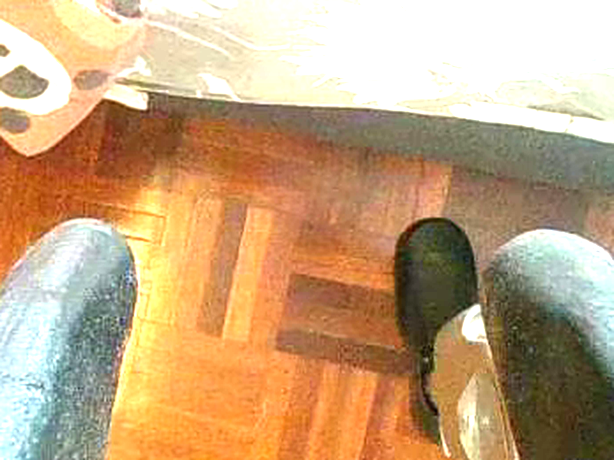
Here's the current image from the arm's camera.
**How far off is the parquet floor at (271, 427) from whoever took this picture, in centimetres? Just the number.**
68.7

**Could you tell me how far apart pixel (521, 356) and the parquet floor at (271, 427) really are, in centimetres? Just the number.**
62.2

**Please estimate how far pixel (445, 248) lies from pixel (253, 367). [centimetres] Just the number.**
21.3

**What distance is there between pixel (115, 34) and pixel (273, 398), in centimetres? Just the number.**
51.1

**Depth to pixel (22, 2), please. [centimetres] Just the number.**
21.6

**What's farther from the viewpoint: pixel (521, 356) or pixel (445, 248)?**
pixel (445, 248)

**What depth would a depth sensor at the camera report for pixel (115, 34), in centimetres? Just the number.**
23.0

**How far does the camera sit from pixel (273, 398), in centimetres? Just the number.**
68.6

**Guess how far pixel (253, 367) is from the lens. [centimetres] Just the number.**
68.5

